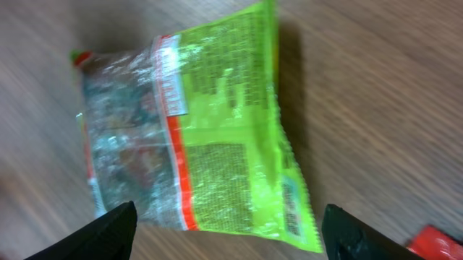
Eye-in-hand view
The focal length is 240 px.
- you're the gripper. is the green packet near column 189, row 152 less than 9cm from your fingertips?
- yes
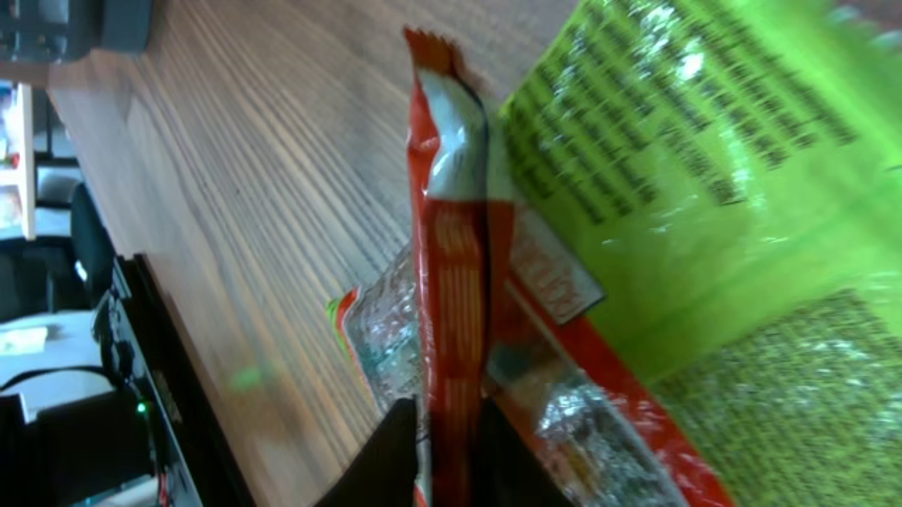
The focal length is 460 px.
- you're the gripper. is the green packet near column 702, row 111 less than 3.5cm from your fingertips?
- no
